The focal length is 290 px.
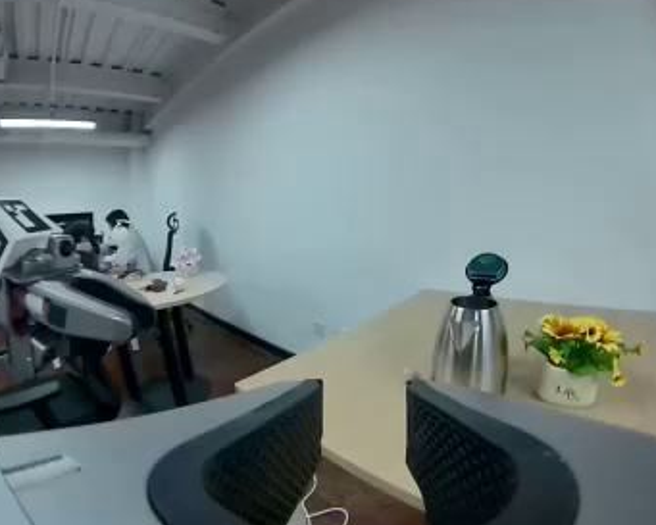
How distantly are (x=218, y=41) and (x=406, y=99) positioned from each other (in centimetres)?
218.3

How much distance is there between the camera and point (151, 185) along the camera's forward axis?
446.4cm

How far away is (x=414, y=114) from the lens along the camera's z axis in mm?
1250

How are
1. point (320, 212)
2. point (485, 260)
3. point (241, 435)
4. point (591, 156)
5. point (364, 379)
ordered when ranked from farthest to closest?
point (320, 212)
point (591, 156)
point (364, 379)
point (485, 260)
point (241, 435)

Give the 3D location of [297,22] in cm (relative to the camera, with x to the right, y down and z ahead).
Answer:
(-26.2, -171.5, 170.2)

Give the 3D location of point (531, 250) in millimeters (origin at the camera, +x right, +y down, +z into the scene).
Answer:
(810, -37, 992)

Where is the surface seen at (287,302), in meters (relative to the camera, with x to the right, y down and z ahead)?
(-0.300, 0.300, 2.149)

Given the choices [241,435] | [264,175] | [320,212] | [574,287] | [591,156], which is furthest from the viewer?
[264,175]

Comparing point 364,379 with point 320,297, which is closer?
point 364,379

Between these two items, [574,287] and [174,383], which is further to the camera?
[174,383]

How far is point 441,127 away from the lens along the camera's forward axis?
46.14 inches

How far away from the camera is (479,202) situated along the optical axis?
1112 millimetres

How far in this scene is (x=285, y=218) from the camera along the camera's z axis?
2023 millimetres

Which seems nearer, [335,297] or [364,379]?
[364,379]

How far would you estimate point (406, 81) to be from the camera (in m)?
1.245

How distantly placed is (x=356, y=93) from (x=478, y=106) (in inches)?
27.62

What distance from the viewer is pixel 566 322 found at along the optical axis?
458mm

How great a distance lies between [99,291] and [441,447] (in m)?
0.323

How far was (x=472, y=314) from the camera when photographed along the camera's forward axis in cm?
48.2

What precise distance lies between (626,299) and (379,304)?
1.147 m

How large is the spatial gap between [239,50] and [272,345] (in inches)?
103.35

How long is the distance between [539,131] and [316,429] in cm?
127.4

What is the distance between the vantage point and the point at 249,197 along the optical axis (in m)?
2.328
